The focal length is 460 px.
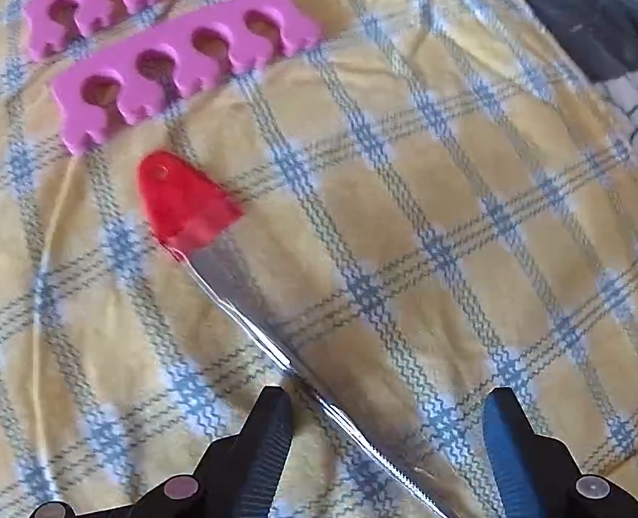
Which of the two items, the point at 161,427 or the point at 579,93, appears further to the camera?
the point at 579,93

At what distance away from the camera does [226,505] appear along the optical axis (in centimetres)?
7.1

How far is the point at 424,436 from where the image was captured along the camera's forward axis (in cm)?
12.7

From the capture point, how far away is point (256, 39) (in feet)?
0.50

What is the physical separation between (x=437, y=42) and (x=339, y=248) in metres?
0.10

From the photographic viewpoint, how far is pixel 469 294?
0.472ft

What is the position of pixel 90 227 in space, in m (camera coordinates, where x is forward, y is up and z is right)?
(0.131, 0.010, -0.071)

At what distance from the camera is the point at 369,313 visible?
0.14 m

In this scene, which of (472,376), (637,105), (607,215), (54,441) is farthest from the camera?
(637,105)

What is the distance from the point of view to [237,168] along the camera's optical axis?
144 millimetres

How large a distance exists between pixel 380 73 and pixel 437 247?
0.07 m

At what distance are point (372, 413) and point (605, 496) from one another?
0.07 meters

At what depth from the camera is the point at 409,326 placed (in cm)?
13.7

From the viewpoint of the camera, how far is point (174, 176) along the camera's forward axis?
0.14m

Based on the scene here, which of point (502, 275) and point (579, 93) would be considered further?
point (579, 93)

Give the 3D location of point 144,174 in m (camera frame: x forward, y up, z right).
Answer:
(0.138, 0.027, -0.056)

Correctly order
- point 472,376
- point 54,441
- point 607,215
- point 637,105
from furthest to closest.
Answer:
point 637,105
point 607,215
point 472,376
point 54,441

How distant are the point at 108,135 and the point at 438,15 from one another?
14.5cm

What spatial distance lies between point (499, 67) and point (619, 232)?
0.09 meters

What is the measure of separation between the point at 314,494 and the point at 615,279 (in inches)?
5.45

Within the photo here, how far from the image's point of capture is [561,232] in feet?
0.52

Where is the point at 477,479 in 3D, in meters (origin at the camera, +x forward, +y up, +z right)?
(0.124, -0.068, 0.047)

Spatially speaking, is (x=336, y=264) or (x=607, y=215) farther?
(x=607, y=215)
